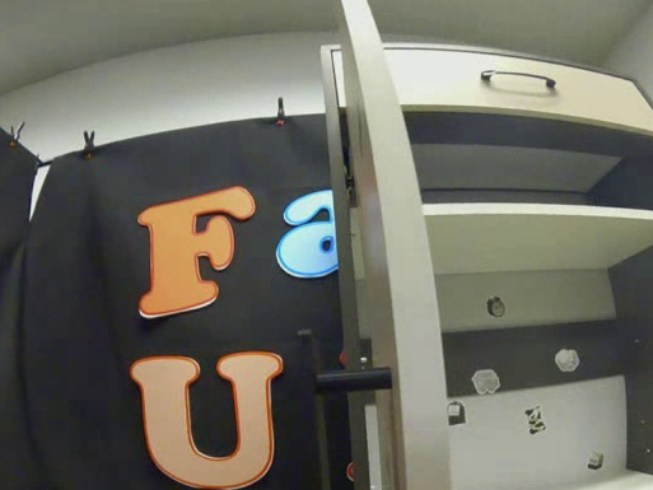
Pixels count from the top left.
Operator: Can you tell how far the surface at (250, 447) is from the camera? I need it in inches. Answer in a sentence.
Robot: The surface at (250, 447) lies at roughly 25.2 inches from the camera.
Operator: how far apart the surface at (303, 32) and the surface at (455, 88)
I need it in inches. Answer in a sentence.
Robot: The surface at (303, 32) and the surface at (455, 88) sit about 80.4 inches from each other.
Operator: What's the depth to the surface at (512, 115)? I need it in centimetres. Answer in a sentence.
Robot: The camera sees the surface at (512, 115) at a depth of 48.2 centimetres.
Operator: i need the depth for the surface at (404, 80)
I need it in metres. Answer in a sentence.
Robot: The distance from the camera to the surface at (404, 80) is 0.504 metres.
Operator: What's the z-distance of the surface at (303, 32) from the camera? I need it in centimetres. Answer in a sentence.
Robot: The depth of the surface at (303, 32) is 211.4 centimetres.
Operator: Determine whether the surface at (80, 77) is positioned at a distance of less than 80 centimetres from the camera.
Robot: No.
